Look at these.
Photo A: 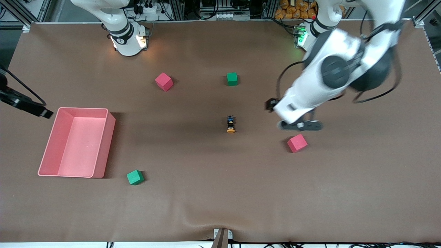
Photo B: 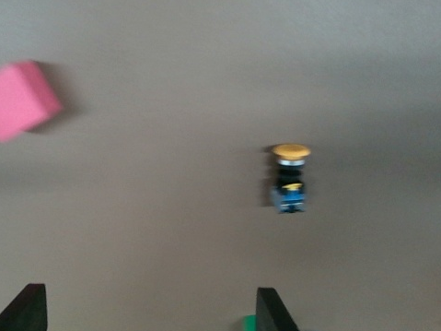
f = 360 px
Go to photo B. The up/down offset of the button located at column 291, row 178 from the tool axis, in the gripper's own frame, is 3 cm up.
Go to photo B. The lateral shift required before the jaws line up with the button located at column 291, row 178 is 15 cm to the right.
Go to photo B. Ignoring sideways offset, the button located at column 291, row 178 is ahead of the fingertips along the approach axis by 26 cm.
